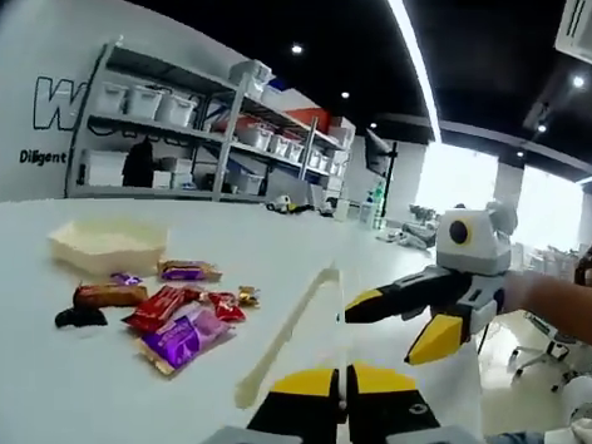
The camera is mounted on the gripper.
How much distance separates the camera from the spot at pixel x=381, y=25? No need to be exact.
It's about 7 ft away.
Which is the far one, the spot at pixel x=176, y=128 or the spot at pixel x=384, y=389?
The spot at pixel x=176, y=128 is the more distant one.
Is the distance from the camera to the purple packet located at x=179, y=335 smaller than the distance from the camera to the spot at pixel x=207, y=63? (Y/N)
Y.
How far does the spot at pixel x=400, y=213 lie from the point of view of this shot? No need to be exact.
Approximately 17 ft.
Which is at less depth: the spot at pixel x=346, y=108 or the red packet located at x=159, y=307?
The red packet located at x=159, y=307, by the look of it.
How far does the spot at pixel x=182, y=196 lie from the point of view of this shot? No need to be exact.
Depth: 8 ft.
